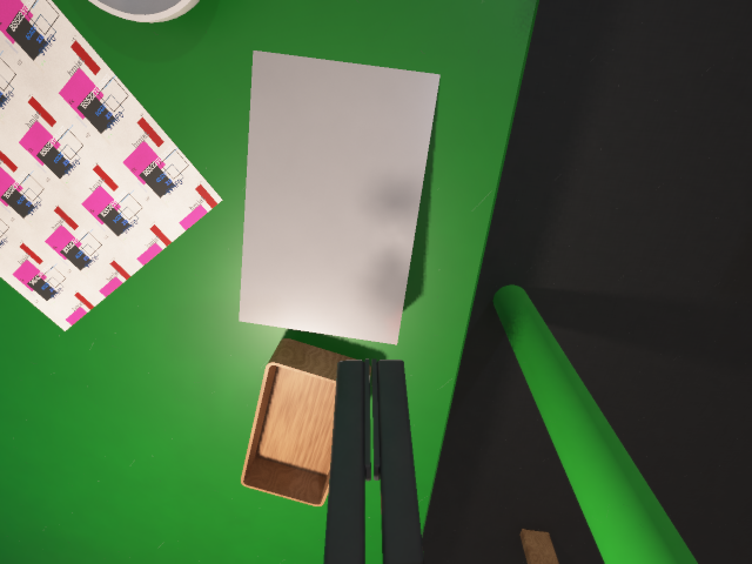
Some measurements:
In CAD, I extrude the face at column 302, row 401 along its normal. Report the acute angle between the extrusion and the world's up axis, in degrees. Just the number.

0

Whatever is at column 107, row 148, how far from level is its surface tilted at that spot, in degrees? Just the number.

0

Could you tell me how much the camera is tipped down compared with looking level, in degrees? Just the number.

64

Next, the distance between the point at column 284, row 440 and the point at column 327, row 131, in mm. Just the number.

291

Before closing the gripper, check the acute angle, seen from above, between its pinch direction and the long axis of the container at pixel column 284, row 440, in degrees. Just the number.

72

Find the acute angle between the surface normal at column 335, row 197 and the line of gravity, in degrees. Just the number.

13

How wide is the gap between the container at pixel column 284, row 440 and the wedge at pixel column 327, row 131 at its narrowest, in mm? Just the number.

38

